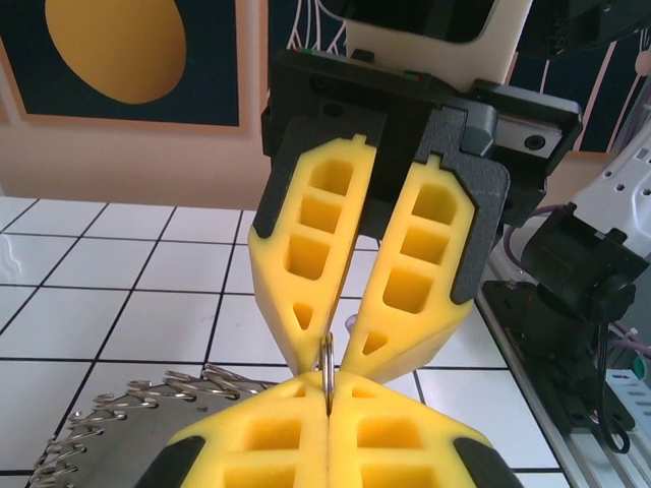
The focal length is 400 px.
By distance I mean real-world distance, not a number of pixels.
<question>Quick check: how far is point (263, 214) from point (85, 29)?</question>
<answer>592 millimeters.</answer>
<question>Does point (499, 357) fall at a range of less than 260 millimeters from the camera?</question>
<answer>No.</answer>
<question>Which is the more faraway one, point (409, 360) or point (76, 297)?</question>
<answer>Point (76, 297).</answer>
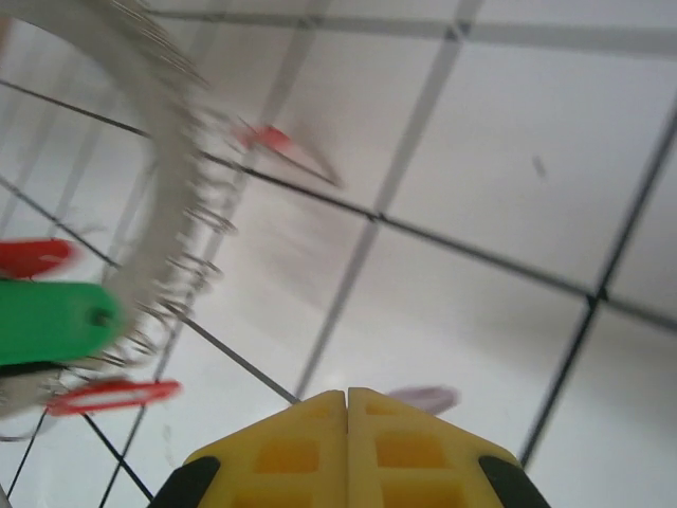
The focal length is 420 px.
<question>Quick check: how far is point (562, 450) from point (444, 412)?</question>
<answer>43 millimeters.</answer>
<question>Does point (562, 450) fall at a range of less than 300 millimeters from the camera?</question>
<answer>Yes.</answer>
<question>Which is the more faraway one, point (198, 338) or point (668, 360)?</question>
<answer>Point (198, 338).</answer>
